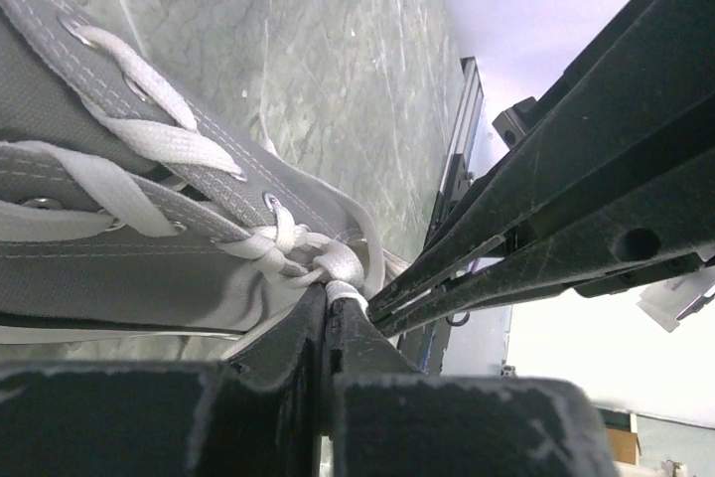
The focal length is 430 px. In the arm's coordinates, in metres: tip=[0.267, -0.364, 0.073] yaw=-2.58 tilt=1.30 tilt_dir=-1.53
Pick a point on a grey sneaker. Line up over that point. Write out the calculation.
Grey sneaker: pixel (80, 268)
Spot straight below the gripper: (332, 291)
Gap right in the image ≈ -0.066 m
Gap up in the image ≈ 0.006 m
Image right, in the arm's axes = (cos(yaw), sin(yaw)) = (cos(-2.58), sin(-2.58)) = (-0.846, -0.533)
Image up, in the arm's axes = (-sin(yaw), cos(yaw)) = (0.533, -0.846)
Move = gap right × image right + gap up × image up = -0.066 × (-0.846, -0.533) + 0.006 × (0.533, -0.846) = (0.059, 0.030) m
Target = tip + move = (0.267, -0.364) + (0.059, 0.030) = (0.326, -0.334) m
Length of the move = √(0.059² + 0.030²) = 0.066 m
Lined up before the move (within 0.02 m)? 0.066 ≥ 0.02, so no
